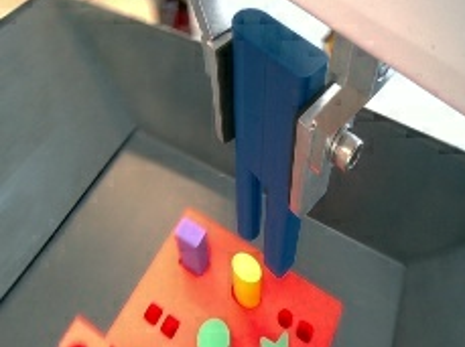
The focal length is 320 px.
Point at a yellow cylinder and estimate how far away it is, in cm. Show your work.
Location: (246, 268)
Opposite edges: (234, 280), (260, 280)
Apparent size = 260 − 234 = 26 px
Real size ≈ 3.0 cm
Distance from the camera = focal length × real size / apparent size = 320 × 3.0 / 26 = 36.9 cm
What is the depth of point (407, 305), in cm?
42.6
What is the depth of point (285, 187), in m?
0.142
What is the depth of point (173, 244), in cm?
41.9
